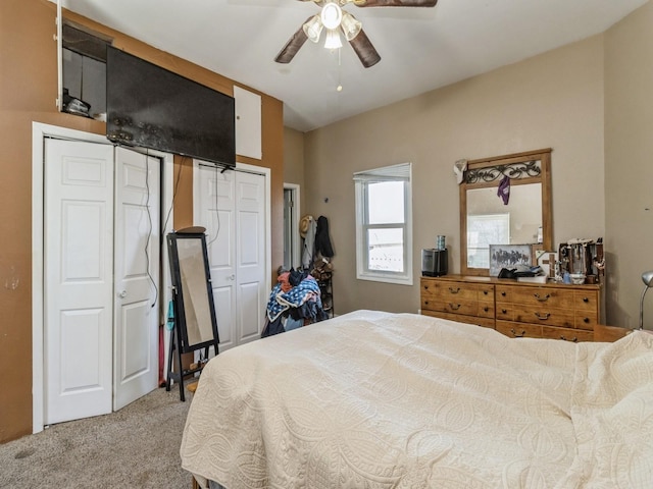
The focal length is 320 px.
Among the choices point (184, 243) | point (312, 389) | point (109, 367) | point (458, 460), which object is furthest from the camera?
point (184, 243)

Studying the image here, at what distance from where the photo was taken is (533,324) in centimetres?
262

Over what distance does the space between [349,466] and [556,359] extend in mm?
1084

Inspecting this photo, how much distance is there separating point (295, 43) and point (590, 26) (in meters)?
2.37

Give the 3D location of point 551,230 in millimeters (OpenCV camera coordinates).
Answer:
(2021, -124, 2918)

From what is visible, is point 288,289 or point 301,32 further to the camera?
point 288,289

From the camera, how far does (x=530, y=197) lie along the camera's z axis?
3025 millimetres

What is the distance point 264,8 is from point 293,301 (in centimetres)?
250

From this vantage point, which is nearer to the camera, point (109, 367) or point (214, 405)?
point (214, 405)

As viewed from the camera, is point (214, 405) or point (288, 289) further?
point (288, 289)

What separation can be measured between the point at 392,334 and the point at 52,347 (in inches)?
91.0

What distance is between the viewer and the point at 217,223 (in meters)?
3.28

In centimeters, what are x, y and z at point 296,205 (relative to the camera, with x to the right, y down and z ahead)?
(-45, -59, 485)

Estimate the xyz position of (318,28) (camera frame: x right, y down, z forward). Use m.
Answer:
(-0.05, -1.29, 1.93)

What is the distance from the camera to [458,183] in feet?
11.3

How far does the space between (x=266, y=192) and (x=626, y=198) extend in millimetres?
3223

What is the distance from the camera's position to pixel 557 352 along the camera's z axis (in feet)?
4.73

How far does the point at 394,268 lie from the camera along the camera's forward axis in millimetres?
4117

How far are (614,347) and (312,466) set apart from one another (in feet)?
3.85

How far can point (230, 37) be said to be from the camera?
2697mm

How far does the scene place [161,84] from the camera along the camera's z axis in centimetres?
267

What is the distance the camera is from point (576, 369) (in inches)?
48.5

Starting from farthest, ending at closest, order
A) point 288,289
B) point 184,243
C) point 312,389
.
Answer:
1. point 288,289
2. point 184,243
3. point 312,389
